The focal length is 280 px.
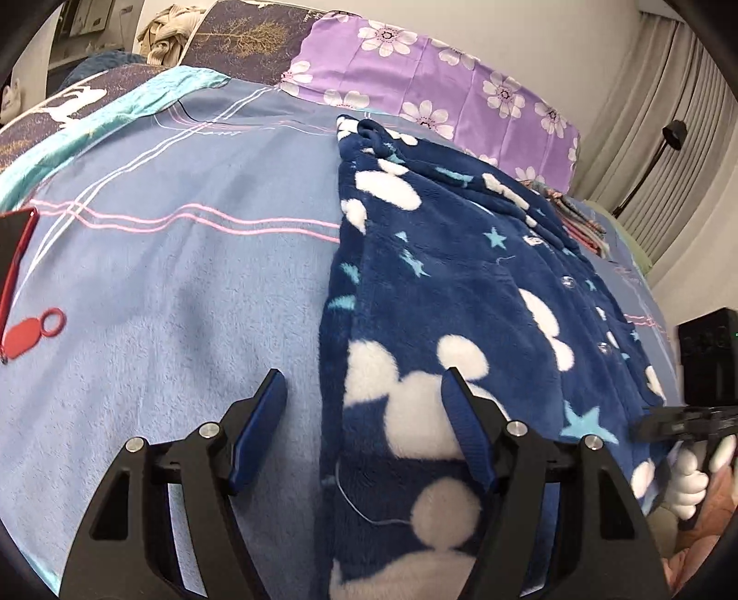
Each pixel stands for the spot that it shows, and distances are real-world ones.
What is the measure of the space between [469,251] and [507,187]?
0.235 m

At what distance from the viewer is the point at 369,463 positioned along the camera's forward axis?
0.090 metres

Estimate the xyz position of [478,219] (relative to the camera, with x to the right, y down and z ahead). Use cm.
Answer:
(11.3, -8.3, 26.3)

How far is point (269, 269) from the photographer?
156mm

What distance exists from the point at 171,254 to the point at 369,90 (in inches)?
42.56

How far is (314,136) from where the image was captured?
1.222 feet

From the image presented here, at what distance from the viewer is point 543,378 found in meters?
0.135

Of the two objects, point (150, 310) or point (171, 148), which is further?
point (171, 148)

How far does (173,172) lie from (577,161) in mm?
1820

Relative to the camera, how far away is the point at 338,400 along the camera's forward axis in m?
0.104

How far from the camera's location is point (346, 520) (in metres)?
0.076

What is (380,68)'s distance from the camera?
848 millimetres

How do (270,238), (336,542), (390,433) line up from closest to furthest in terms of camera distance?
(336,542)
(390,433)
(270,238)

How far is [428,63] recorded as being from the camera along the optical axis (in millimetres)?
860

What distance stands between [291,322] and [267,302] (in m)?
0.018

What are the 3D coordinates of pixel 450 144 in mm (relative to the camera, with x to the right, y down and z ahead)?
(250, -463, 727)

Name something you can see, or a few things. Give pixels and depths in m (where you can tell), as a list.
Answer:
- dark blue fleece garment (461, 277): 0.191 m
- red phone case (16, 259)
- blue plaid bedsheet (185, 277): 0.132 m
- red key tag (28, 335)

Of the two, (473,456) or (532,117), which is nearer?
(473,456)
